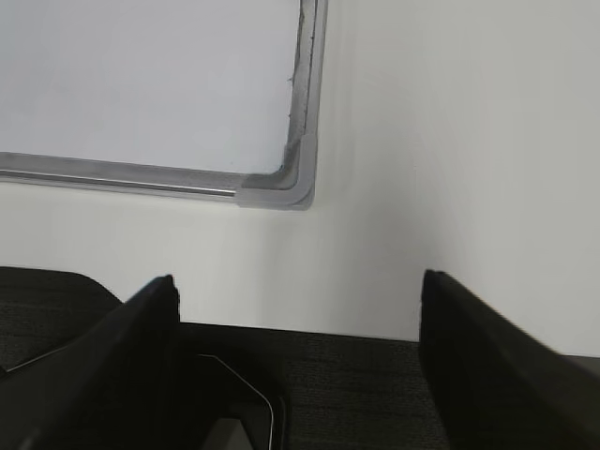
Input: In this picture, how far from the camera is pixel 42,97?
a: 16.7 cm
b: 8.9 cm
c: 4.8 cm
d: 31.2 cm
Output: d
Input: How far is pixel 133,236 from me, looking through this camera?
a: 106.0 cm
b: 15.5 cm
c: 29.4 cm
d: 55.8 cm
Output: c
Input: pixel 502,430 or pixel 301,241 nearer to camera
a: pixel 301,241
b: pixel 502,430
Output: b
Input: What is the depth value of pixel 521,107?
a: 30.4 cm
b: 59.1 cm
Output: a
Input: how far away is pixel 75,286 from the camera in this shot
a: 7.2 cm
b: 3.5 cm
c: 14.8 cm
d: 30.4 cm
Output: d
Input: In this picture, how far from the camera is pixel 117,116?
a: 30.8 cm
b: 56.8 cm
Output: a
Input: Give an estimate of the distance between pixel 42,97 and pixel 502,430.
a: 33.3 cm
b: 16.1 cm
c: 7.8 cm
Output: a
